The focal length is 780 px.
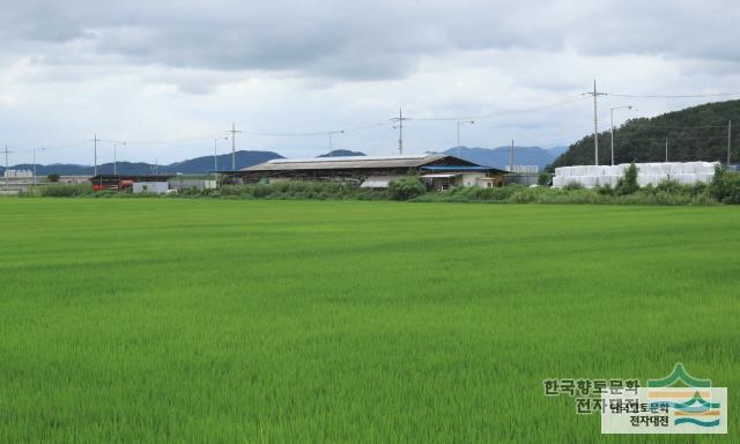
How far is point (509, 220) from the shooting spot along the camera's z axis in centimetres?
3084

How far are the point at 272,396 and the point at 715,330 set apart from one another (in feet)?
15.4

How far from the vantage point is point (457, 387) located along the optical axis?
5629 mm

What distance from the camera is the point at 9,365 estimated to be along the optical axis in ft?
21.4

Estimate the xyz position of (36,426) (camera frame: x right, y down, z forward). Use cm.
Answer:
(-208, 127, 489)

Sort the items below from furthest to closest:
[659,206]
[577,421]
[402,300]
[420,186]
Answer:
[420,186] → [659,206] → [402,300] → [577,421]

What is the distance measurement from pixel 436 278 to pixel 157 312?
4682 millimetres

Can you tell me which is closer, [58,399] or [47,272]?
[58,399]

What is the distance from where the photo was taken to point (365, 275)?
12.5m

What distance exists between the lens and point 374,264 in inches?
563

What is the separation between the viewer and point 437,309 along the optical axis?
918cm

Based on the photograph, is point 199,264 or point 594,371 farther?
point 199,264

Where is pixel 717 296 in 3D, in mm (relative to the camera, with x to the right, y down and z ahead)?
(4432, 951, 10000)

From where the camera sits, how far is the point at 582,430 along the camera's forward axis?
4730mm

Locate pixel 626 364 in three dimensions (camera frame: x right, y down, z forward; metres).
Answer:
(2.05, 1.14, 6.28)

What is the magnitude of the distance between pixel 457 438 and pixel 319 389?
138cm

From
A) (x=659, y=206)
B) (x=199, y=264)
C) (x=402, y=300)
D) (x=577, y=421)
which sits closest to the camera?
(x=577, y=421)

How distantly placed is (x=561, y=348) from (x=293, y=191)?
67388mm

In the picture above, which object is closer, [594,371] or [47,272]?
[594,371]

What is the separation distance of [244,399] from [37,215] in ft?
121

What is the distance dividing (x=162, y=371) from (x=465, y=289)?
5513mm

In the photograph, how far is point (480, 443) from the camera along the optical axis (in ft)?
14.7

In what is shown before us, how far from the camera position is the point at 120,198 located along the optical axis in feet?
260
